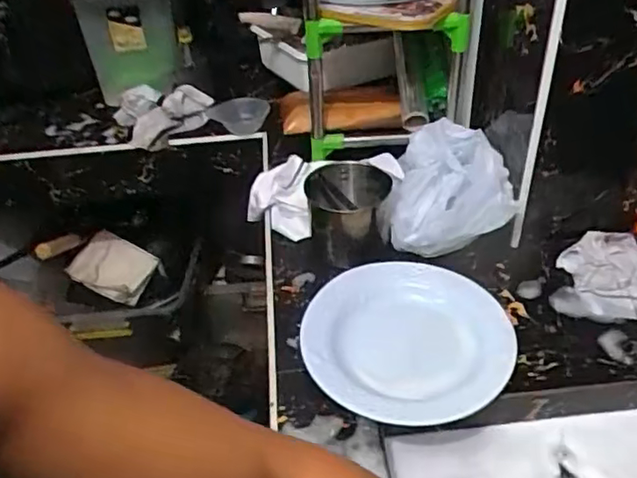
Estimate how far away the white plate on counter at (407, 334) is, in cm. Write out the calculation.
Opposite edges: (299, 343), (517, 343)
Actual size ≈ 26.8 cm
Size in pixels = 517 − 299 = 218 px
Focal length ≈ 600 px
Depth = focal length × actual size / size in pixels = 600 × 26.8 / 218 = 73.8 cm
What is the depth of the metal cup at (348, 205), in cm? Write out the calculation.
Opposite edges: (304, 187), (391, 187)
Actual size ≈ 12.9 cm
Size in pixels = 391 − 304 = 87 px
Depth = focal length × actual size / size in pixels = 600 × 12.9 / 87 = 89.0 cm
